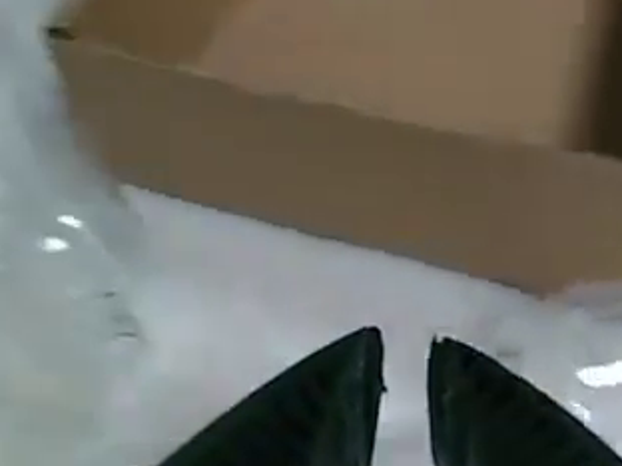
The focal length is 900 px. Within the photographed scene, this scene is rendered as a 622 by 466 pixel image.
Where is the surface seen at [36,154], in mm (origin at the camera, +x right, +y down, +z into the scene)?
(-74, -22, 263)

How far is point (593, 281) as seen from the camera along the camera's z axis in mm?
206

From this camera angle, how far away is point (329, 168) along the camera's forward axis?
211mm

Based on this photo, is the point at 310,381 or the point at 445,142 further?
the point at 445,142

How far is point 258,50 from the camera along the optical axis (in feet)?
0.929

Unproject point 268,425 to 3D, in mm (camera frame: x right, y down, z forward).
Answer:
(-5, 25, 117)

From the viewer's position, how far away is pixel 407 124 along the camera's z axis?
0.188 m

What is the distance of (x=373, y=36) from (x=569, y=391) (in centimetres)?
13.5

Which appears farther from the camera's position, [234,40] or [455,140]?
[234,40]

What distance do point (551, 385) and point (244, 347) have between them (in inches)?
2.89

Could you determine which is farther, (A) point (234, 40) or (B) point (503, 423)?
(A) point (234, 40)

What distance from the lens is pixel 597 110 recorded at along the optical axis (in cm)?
25.7

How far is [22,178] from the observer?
0.846 feet

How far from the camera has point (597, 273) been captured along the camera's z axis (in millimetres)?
203

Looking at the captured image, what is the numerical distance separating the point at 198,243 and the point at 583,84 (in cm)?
12.3

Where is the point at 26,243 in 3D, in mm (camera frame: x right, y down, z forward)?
(-71, 3, 243)

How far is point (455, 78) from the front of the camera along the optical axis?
27.1cm

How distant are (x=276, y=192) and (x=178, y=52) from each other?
0.064m

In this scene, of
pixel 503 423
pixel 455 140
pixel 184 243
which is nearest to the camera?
pixel 503 423

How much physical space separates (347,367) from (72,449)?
0.096 m

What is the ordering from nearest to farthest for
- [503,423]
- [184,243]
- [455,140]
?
1. [503,423]
2. [455,140]
3. [184,243]

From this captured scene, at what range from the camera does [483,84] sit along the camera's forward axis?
0.268 m

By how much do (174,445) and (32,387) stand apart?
37mm
